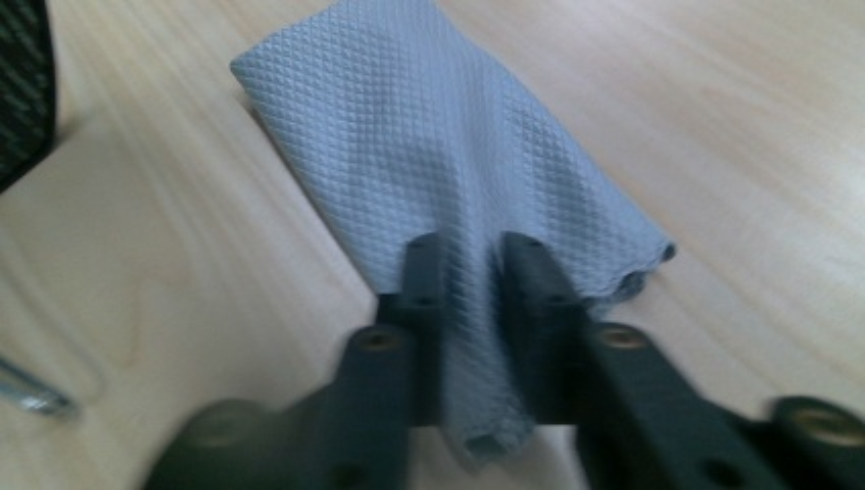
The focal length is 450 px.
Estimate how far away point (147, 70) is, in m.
0.16
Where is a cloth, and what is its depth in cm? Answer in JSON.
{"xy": [439, 131], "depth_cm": 11.7}
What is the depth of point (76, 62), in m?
0.16
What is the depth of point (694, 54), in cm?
15.4
